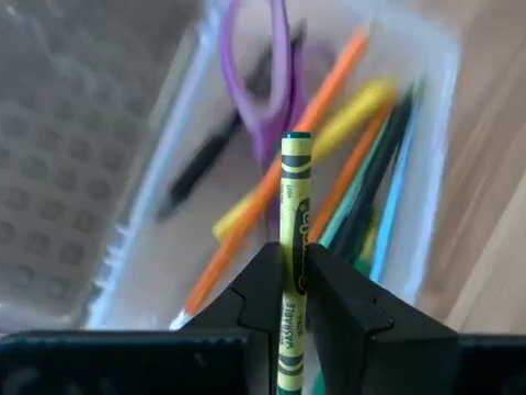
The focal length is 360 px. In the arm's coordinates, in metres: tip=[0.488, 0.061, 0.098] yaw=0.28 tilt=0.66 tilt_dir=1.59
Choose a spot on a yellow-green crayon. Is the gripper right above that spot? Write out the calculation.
Yellow-green crayon: pixel (295, 237)
Going straight down, the gripper lands at: (256, 280)
Gap right in the picture ≈ -0.005 m, after correcting for the viewing angle (in raw pixels, the point is right of the landing spot)
Gap up in the picture ≈ 0.006 m
Picture right, in the arm's axes = (cos(yaw), sin(yaw)) = (cos(0.28), sin(0.28)) = (0.961, 0.276)
Picture up, in the arm's axes = (-sin(yaw), cos(yaw)) = (-0.276, 0.961)
Move = gap right * picture right + gap up * picture up = -0.005 * (0.961, 0.276) + 0.006 * (-0.276, 0.961) = (-0.006, 0.004) m
Goal = tip + move = (0.488, 0.061) + (-0.006, 0.004) = (0.482, 0.065) m
Length of the move = sqrt((-0.006)^2 + 0.004^2) = 0.007 m
Lined up (within 0.02 m)? 0.007 < 0.02, so yes
